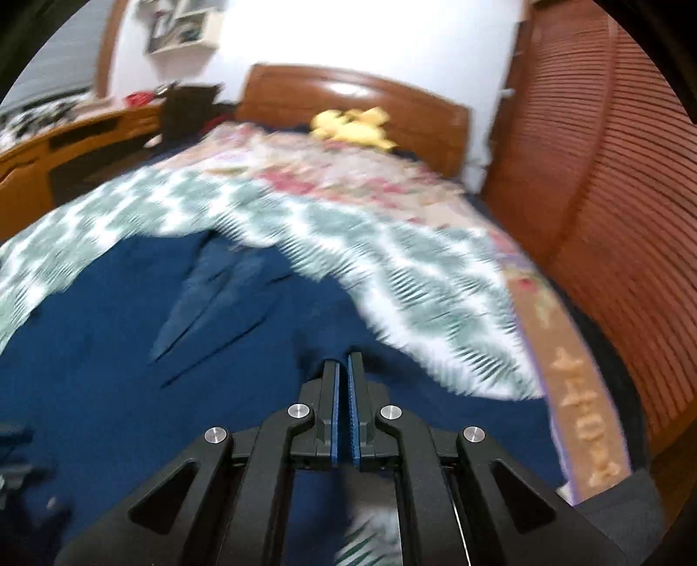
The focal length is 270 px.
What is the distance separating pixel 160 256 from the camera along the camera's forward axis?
0.35 metres

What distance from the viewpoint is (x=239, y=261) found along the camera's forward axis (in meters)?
0.40

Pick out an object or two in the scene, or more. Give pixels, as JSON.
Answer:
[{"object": "wooden desk", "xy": [65, 144]}]

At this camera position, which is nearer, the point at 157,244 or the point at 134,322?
the point at 134,322

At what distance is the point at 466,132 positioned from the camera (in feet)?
4.46

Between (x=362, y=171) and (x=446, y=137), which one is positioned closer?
(x=362, y=171)

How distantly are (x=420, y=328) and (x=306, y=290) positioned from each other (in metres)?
0.17

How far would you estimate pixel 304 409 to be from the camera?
0.08m

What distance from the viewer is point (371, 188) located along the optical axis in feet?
3.02

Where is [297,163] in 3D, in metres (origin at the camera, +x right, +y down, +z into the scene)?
(-0.178, -0.523, 1.028)

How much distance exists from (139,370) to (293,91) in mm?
1715

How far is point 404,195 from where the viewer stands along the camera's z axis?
3.062ft

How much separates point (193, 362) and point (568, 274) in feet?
2.94

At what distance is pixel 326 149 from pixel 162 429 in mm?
1314

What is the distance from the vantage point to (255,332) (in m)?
0.29

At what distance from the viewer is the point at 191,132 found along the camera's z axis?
1073mm

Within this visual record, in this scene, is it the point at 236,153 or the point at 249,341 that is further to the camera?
the point at 236,153

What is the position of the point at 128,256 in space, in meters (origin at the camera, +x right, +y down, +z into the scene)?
(-0.341, -0.052, 0.332)
